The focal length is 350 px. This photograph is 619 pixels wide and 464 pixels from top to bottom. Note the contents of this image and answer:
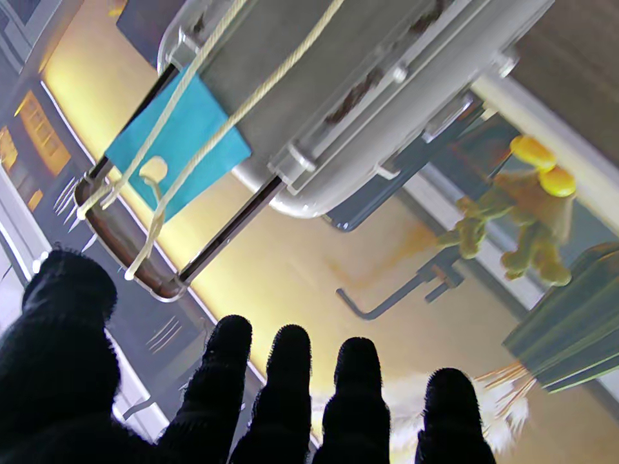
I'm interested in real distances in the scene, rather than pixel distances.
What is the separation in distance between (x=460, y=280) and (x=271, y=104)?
372mm

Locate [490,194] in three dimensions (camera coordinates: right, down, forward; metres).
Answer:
(0.241, -0.050, 0.507)

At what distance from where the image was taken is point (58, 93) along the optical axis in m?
0.705

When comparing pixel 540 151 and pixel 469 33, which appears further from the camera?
pixel 540 151

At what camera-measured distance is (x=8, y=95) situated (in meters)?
0.741

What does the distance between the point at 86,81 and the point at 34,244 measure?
0.360 meters

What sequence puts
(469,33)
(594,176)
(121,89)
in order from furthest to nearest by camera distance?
1. (121,89)
2. (594,176)
3. (469,33)

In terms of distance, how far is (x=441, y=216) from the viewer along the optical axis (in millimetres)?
520

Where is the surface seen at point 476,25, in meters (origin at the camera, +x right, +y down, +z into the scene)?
(0.105, -0.131, 0.244)

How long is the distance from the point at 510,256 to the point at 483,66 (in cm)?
31.7

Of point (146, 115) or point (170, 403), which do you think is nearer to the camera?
point (146, 115)

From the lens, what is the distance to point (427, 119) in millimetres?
270

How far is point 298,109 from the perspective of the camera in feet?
0.892

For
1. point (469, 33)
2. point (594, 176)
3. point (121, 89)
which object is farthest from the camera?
point (121, 89)

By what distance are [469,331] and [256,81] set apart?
42.7cm

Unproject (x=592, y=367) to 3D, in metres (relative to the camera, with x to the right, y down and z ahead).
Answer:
(0.347, 0.168, 0.465)

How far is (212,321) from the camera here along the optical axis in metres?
0.577

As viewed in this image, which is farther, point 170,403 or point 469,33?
point 170,403

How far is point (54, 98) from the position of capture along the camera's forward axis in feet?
2.322

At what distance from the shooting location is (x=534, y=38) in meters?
0.379

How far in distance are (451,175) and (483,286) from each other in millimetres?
158

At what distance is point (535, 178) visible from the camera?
19.46 inches

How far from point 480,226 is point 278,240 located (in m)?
0.283
